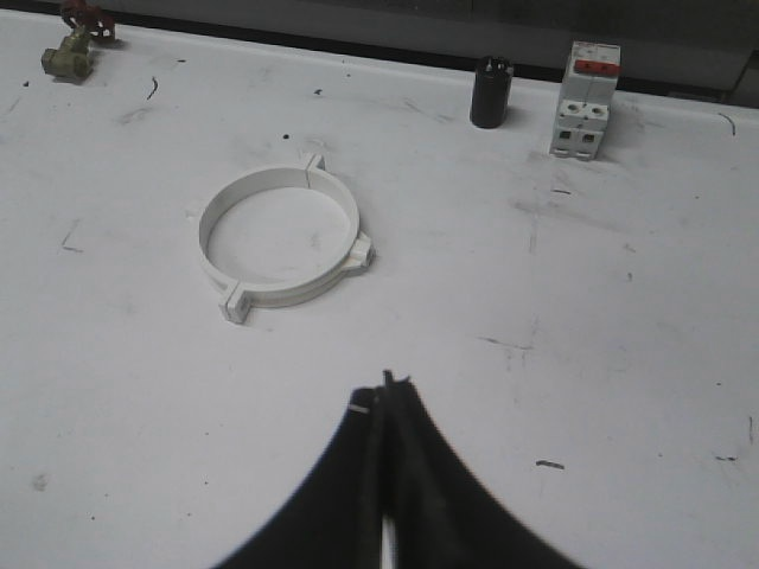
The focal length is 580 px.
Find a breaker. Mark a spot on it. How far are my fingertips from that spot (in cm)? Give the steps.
Where the fingertips would meet: pixel (391, 430), depth ≈ 11.7 cm
Breaker: pixel (591, 74), depth ≈ 43.1 cm
Forward = object depth - fingertip depth = 43.1 - 11.7 = 31.4 cm
Right of the fingertips ≈ 15.5 cm
Down from the fingertips ≈ -17.6 cm
Distance = √(forward² + right² + down²) = √(31.4² + 15.5² + (-17.6)²) = 39.2 cm
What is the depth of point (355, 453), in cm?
8.6
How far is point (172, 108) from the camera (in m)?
0.535
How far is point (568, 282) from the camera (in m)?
0.406
